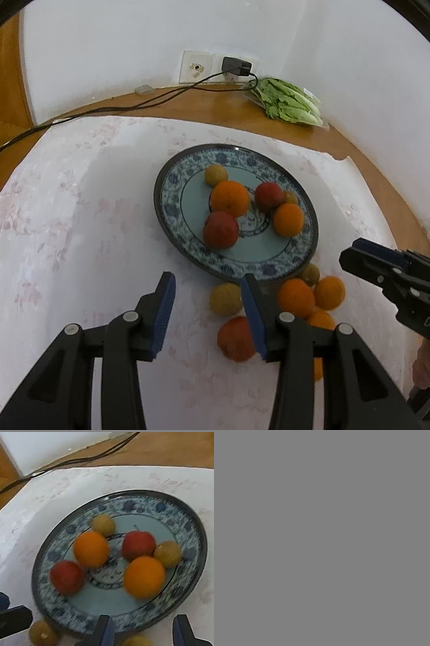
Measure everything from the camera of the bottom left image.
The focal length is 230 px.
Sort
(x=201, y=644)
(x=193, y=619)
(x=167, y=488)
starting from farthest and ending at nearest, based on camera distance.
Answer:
(x=167, y=488), (x=193, y=619), (x=201, y=644)

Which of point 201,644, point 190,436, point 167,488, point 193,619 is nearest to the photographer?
point 201,644

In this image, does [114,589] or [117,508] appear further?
[117,508]

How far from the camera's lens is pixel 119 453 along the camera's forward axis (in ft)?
1.37

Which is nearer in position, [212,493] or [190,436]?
[212,493]

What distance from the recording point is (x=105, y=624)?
107 millimetres

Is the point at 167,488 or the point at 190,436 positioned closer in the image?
the point at 167,488

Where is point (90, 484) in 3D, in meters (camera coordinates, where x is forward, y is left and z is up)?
(0.365, 0.027, 0.086)

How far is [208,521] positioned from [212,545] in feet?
0.11

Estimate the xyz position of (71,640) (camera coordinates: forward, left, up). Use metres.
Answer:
(0.190, 0.033, -0.087)

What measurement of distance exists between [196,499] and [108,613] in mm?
165

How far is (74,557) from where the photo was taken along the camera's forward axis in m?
0.25

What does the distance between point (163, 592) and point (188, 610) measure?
2.6 cm

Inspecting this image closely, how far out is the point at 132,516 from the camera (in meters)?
0.26

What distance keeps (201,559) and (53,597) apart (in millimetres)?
141

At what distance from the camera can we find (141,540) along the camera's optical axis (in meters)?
0.20

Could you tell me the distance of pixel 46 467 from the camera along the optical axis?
495mm

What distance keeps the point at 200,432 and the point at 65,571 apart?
0.36 meters

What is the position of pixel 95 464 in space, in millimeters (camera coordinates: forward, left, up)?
(416, 23, 137)

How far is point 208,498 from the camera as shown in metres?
0.25

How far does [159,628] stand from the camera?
17.2cm

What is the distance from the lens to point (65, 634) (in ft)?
0.64

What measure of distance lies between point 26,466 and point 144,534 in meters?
0.41
